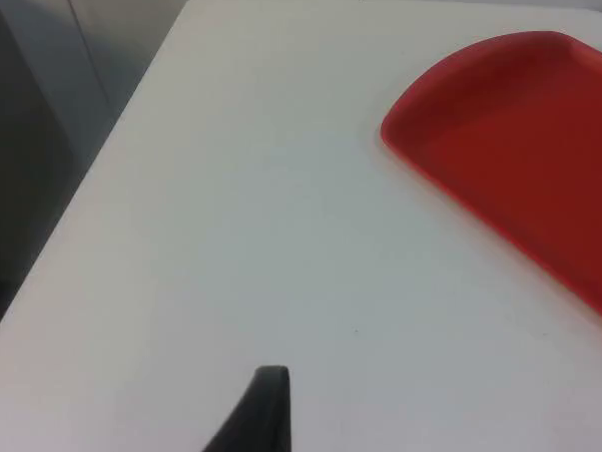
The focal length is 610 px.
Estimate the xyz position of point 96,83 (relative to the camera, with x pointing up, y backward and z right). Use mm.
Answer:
(220, -967, -316)

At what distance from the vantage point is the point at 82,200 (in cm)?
55.4

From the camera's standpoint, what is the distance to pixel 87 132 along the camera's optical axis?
106.8 centimetres

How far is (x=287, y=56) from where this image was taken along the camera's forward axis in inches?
27.09

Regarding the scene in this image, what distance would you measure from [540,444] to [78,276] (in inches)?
14.26

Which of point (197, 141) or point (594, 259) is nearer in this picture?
point (594, 259)

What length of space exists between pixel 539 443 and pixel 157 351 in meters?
0.267

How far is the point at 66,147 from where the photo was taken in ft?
3.713

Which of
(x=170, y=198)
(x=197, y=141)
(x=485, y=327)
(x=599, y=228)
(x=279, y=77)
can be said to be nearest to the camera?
(x=485, y=327)

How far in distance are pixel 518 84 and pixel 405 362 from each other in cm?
34.1

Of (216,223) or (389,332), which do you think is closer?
(389,332)

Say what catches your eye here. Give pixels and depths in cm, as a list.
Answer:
- tray [512,146]: 56.9 cm

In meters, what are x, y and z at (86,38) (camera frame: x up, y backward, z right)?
(0.269, -0.900, -0.308)

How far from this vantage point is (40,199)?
43.61 inches

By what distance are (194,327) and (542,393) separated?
0.818 ft

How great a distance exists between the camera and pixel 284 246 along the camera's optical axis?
1.668 ft

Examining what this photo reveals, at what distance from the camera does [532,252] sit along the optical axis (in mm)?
482

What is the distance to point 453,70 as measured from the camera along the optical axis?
611 mm
